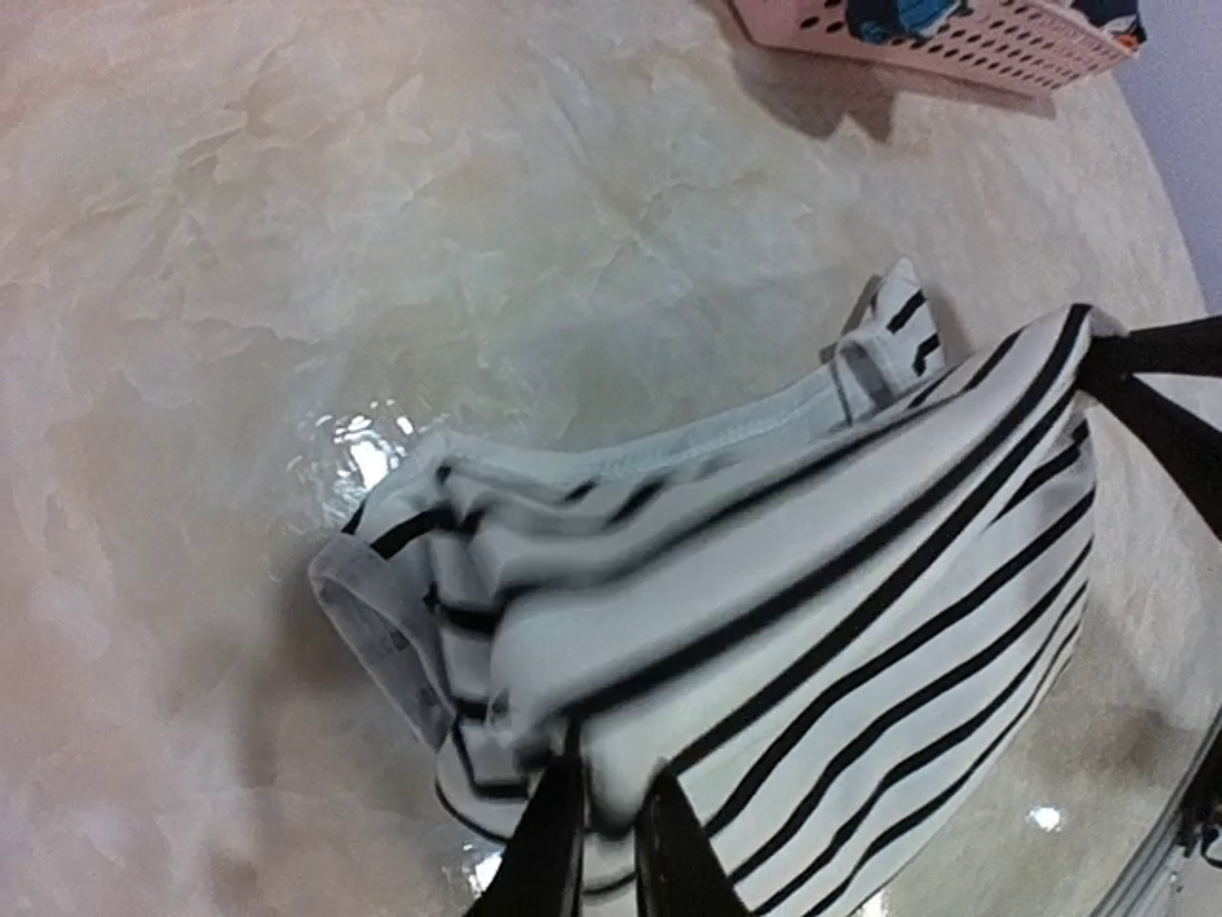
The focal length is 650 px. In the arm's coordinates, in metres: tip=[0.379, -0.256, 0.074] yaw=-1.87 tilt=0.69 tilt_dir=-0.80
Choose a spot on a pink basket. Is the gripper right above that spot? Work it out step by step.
Pink basket: at (1016, 46)
Going straight down, the gripper lands at: (504, 691)
Gap right in the picture ≈ 0.238 m
Gap up in the picture ≈ 0.284 m
Picture right, in the arm's axes = (cos(yaw), sin(yaw)) = (cos(-1.87), sin(-1.87)) = (-0.295, -0.956)
Picture up, in the arm's axes = (-sin(yaw), cos(yaw)) = (0.956, -0.295)
Move = gap right · picture right + gap up · picture up = 0.238 · (-0.295, -0.956) + 0.284 · (0.956, -0.295) = (0.201, -0.311) m
Goal = tip + move = (0.379, -0.256) + (0.201, -0.311) = (0.580, -0.567) m
Length of the move = √(0.201² + (-0.311)²) = 0.370 m
Lined up (within 0.02 m)? 0.370 ≥ 0.02, so no
